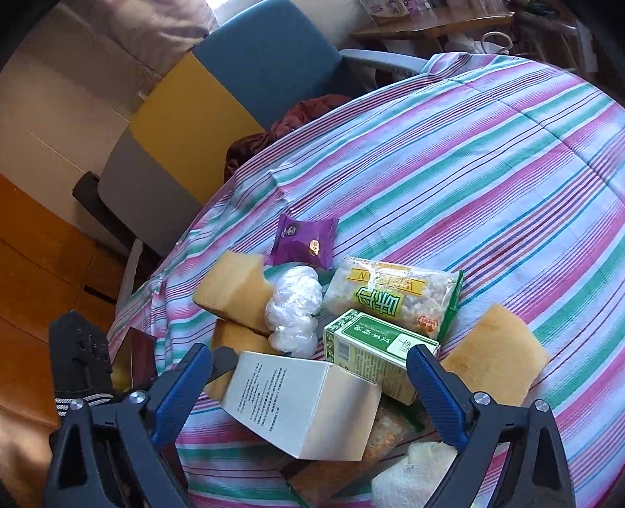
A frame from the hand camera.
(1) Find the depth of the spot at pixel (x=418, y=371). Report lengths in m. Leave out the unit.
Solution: 0.090
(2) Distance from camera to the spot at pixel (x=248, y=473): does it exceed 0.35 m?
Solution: no
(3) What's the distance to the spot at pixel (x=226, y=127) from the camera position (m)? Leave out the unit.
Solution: 0.709
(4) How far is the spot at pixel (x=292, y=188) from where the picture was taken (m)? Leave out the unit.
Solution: 0.313
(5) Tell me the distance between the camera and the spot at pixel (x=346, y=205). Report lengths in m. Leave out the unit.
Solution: 0.250
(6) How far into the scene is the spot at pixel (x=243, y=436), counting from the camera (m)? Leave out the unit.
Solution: 0.174
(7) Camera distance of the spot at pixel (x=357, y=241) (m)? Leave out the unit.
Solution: 0.221
